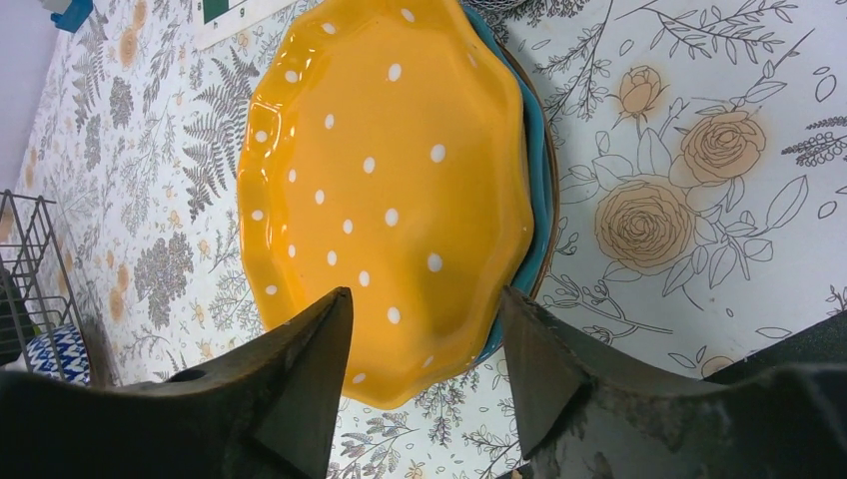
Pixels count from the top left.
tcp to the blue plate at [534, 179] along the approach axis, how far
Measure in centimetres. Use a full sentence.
For the fingertips to be even with the blue plate at [534, 179], the arm must advance 3.7 centimetres.
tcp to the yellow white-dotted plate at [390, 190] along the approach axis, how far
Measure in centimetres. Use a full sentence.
For the fingertips to be even with the yellow white-dotted plate at [390, 190], the arm must advance 6.7 centimetres.
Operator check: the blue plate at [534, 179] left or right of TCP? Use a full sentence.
Compared with the jaws, the blue plate at [534, 179] is off to the right.
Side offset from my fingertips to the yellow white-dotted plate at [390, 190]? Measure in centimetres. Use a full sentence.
The TCP must translate sideways to align with the yellow white-dotted plate at [390, 190], by 1.7 centimetres to the left.
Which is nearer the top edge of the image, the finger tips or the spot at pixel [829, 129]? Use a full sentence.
The spot at pixel [829, 129] is nearer the top of the image than the finger tips.
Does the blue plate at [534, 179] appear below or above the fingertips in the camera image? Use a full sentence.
The blue plate at [534, 179] appears above the fingertips in the camera image.
